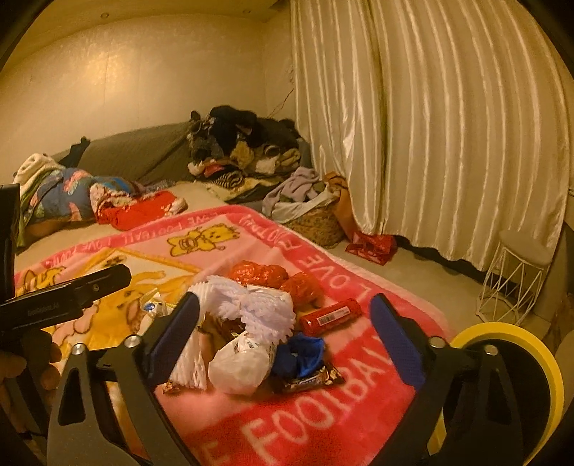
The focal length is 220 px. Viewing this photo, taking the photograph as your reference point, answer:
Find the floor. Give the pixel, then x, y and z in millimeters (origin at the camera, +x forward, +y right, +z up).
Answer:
[358,270], at (424, 145, -75)

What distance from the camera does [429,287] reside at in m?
1.072

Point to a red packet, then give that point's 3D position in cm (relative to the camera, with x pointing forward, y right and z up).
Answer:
(330,316), at (28.5, 6.0, -11.5)

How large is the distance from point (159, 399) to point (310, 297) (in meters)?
0.266

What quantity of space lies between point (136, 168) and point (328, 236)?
1.797 m

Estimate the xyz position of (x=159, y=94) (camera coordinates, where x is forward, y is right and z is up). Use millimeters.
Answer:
(1660, -1315, 1438)

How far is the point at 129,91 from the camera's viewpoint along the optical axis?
1.453m

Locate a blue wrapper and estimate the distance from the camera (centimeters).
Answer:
(301,355), 22.4 centimeters

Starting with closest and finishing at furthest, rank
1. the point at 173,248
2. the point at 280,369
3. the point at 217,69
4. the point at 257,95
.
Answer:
the point at 280,369
the point at 173,248
the point at 217,69
the point at 257,95

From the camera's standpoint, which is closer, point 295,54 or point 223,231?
point 223,231

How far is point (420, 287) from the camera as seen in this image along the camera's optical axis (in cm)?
108.7

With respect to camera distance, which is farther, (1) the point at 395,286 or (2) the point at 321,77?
(2) the point at 321,77

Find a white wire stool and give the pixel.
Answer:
[517, 273]

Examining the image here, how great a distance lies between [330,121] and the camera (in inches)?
61.69

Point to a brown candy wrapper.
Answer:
(308, 382)

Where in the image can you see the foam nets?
(258,305)

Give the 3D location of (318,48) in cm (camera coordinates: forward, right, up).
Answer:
(136.0, 26.9, 156.3)

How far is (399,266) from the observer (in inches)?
51.20

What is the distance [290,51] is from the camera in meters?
1.751

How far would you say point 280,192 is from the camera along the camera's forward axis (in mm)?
1569

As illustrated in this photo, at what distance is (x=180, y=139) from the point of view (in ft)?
5.870

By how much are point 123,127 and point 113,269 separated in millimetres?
2365

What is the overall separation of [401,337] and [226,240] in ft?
1.794
